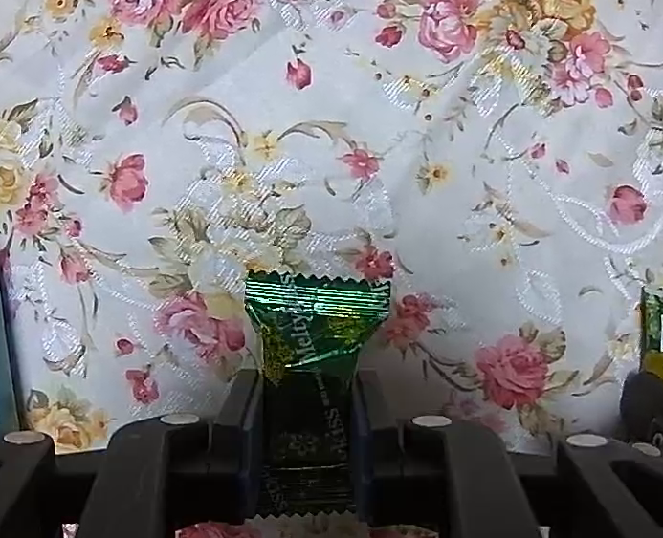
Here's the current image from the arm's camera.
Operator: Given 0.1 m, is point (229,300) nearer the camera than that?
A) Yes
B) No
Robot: B) No
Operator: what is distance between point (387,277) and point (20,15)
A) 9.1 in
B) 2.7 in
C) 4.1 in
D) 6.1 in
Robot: D) 6.1 in
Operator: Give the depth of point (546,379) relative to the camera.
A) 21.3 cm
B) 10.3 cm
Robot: A) 21.3 cm
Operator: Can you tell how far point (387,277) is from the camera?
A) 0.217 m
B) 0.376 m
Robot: A) 0.217 m
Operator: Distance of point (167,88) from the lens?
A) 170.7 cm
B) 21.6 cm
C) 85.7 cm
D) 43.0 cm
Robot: B) 21.6 cm
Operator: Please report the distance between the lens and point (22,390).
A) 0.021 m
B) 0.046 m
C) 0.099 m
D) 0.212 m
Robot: D) 0.212 m
